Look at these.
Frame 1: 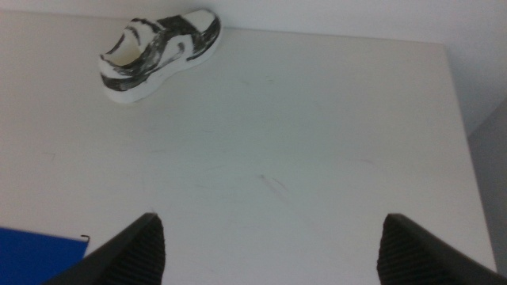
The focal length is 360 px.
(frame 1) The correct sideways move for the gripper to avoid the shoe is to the right.
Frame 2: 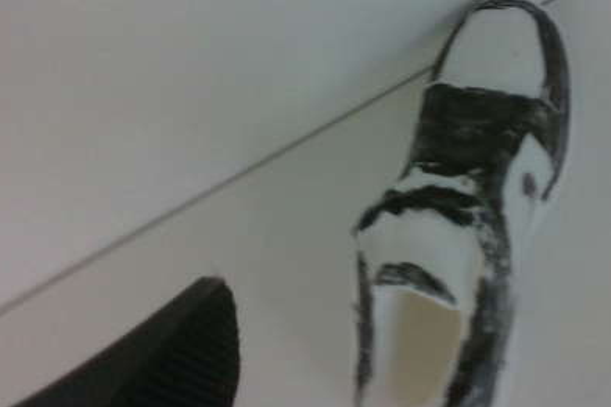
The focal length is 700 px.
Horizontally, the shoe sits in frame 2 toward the right.
